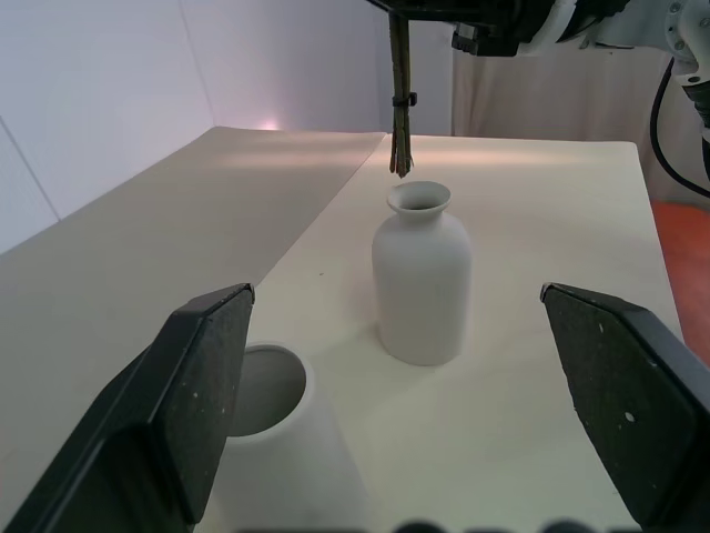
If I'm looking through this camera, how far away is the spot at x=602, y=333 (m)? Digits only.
0.080
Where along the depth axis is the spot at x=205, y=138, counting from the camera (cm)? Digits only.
91.7
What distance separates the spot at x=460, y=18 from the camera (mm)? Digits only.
214
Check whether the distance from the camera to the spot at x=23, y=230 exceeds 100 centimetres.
No.
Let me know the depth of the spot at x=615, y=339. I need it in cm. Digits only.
7.6
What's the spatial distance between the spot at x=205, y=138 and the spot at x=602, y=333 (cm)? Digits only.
95.5
